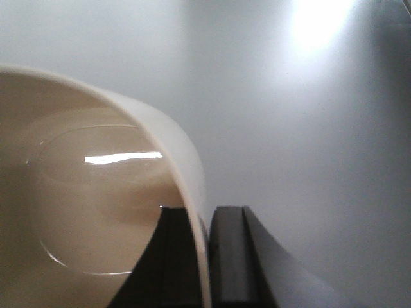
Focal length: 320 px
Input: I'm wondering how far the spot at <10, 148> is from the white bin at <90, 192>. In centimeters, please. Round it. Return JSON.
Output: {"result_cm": 4}
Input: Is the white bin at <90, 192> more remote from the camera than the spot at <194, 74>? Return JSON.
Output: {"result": false}
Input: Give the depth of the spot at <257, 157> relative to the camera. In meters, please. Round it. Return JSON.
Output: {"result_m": 1.17}
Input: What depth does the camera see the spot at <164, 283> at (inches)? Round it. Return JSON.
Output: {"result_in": 3}
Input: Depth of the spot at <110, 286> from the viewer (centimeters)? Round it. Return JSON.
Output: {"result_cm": 16}
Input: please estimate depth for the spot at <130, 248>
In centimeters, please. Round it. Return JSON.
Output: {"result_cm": 17}
